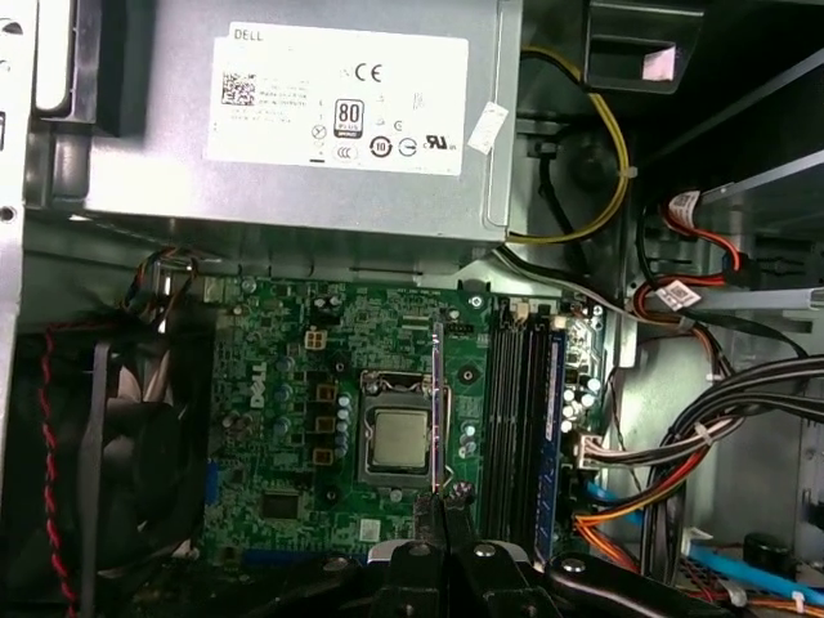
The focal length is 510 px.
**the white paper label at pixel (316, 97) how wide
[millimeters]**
42 mm

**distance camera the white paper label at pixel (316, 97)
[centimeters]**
15.5 cm

